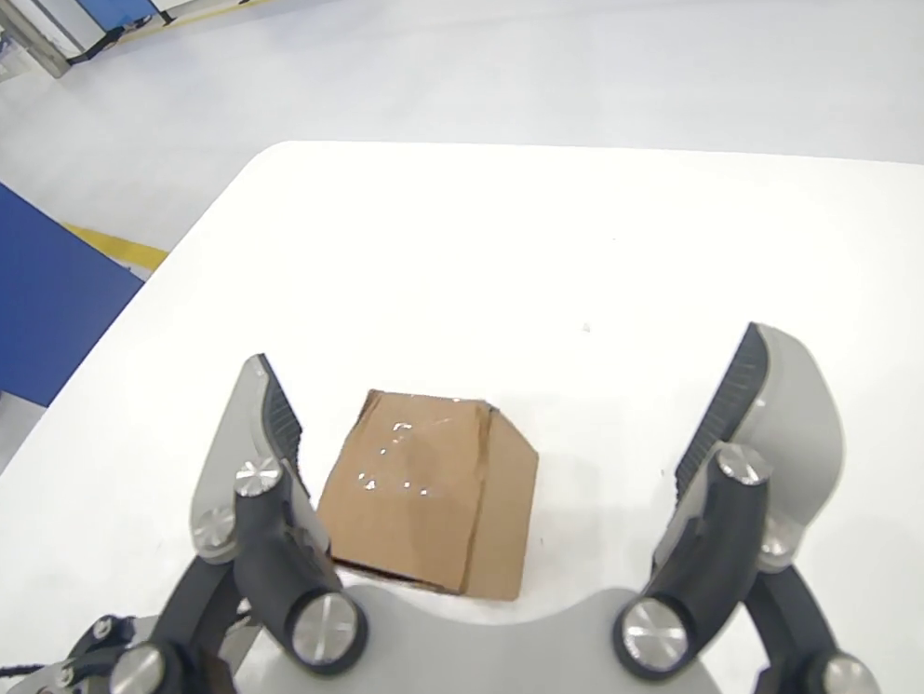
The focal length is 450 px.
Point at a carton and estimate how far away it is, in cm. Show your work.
Location: (423, 500)
Edges: (413, 582), (441, 397)
Size in the image = √((441 − 413)² + (582 − 397)²) = 187 px
Real size ≈ 7.8 cm
Depth = focal length × real size / size in the image = 450 × 7.8 / 187 = 18.8 cm
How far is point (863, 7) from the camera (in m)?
1.386
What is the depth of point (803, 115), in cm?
123.5
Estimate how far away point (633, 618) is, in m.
0.056
